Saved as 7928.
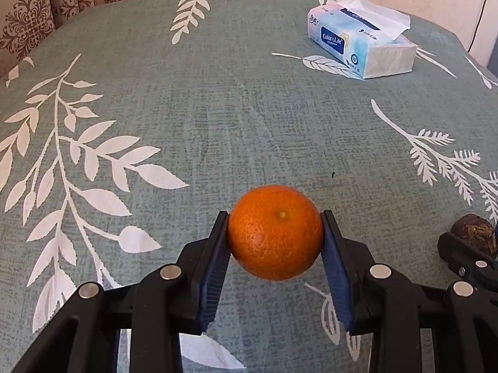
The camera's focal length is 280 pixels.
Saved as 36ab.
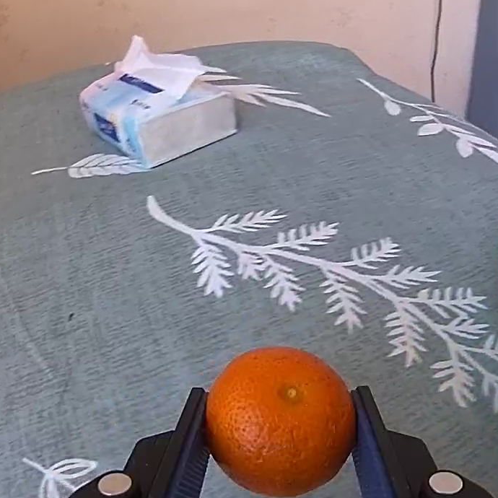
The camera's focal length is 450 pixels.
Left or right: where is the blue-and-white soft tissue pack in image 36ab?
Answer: left
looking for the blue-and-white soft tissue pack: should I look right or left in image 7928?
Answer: right
